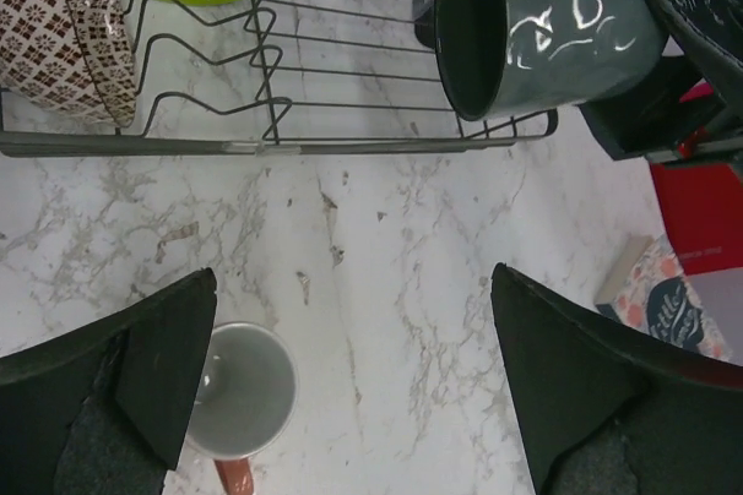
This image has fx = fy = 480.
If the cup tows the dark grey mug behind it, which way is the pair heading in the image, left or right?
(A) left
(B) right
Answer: (A)
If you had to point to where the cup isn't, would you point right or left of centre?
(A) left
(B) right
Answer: (B)
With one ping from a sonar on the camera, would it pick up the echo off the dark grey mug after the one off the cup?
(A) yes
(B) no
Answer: (B)
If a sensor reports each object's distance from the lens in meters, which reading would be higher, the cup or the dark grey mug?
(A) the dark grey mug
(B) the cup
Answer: (B)
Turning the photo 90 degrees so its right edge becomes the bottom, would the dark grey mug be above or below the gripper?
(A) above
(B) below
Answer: (B)
